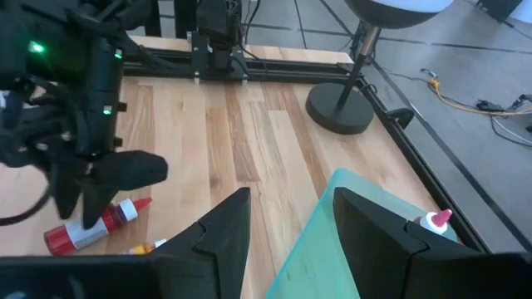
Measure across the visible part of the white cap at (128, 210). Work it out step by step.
Actual span: about 2.8 cm
Edges: (123, 200), (133, 218)
Span in the image = sqrt((133 - 123)^2 + (218 - 200)^2) = 21 px
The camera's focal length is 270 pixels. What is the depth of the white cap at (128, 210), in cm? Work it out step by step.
Distance from the camera = focal length * actual span / span in the image = 270 * 2.8 / 21 = 36.0 cm
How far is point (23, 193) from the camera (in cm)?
36.4
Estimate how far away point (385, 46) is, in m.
3.055
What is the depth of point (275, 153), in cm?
50.2
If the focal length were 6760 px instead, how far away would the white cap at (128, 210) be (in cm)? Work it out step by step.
Distance from the camera = focal length * actual span / span in the image = 6760 * 2.8 / 21 = 901.3 cm
